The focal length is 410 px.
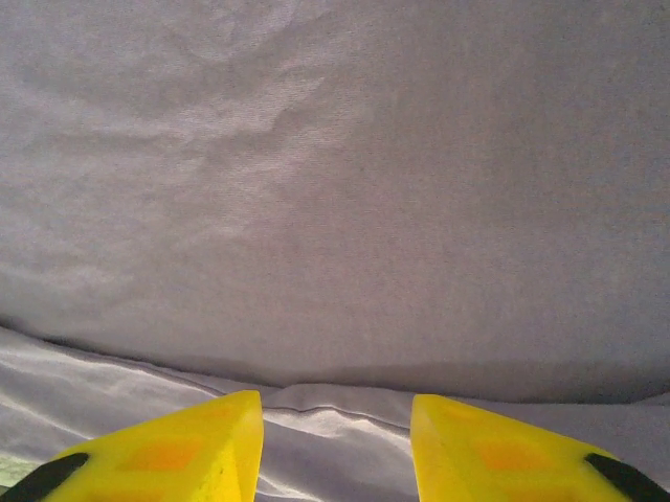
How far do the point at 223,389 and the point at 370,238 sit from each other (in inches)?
4.12

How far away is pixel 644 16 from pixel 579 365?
0.342 ft

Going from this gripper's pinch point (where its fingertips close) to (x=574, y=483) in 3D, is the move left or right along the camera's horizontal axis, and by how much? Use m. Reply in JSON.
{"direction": "right", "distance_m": 0.033}

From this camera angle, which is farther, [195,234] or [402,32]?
[195,234]

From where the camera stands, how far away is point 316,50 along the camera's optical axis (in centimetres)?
12.6

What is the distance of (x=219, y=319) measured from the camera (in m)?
0.180

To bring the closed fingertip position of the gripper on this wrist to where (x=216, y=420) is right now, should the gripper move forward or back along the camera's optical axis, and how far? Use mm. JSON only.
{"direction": "back", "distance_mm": 17}

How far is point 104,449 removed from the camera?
66mm

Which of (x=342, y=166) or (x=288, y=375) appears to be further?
(x=288, y=375)

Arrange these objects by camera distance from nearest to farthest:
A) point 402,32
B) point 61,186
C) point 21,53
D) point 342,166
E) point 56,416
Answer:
point 402,32 → point 342,166 → point 21,53 → point 61,186 → point 56,416

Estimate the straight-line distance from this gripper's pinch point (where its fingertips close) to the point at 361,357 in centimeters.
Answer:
7.3

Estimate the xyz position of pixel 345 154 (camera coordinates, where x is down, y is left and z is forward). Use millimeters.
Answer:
(-33, -4, 136)

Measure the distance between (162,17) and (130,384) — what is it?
0.576ft

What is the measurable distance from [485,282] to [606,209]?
4.1 centimetres

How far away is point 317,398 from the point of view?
176mm

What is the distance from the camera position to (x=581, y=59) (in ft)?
0.352

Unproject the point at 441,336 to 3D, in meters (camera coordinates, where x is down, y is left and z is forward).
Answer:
(0.030, -0.039, 0.151)

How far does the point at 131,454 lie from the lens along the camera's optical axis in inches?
2.59

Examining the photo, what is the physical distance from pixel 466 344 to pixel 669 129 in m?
0.088

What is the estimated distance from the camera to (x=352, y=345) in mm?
165

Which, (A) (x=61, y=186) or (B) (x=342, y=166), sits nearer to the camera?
(B) (x=342, y=166)

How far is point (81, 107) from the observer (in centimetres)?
16.0

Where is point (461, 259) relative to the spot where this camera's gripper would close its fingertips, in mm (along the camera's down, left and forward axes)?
(-34, -42, 45)

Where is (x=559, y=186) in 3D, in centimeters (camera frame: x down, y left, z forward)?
(-2.0, -6.6, 12.0)

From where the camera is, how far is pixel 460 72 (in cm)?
11.7

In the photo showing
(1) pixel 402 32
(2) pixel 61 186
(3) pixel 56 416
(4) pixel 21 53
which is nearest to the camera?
(1) pixel 402 32

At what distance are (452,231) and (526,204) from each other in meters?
0.023
